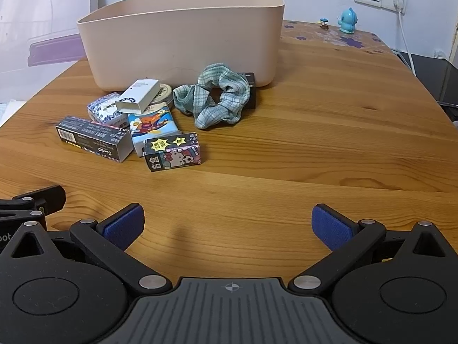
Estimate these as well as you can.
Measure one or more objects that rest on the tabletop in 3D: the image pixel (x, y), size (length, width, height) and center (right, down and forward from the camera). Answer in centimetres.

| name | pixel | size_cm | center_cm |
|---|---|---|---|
| blue cartoon box | [173, 151] | [5.0, 2.2, 2.3] | [-5.2, -1.6, 24.3] |

